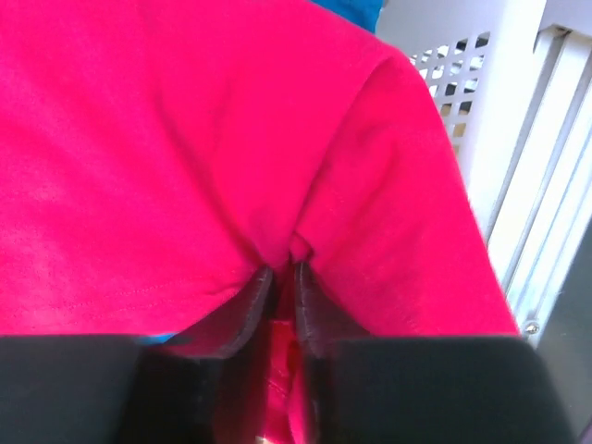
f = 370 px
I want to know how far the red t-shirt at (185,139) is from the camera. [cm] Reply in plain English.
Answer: The camera sees the red t-shirt at (185,139) at a depth of 14.1 centimeters.
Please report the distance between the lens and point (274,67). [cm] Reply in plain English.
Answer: From the viewpoint of this photo, point (274,67) is 13.8 centimeters away.
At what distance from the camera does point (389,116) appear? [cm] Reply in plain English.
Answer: In camera coordinates, point (389,116) has a depth of 14.1 centimeters.
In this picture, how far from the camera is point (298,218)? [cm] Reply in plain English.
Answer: The distance from the camera to point (298,218) comes out to 14.5 centimeters.
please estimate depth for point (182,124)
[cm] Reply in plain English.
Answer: The image puts point (182,124) at a depth of 14.0 centimeters.
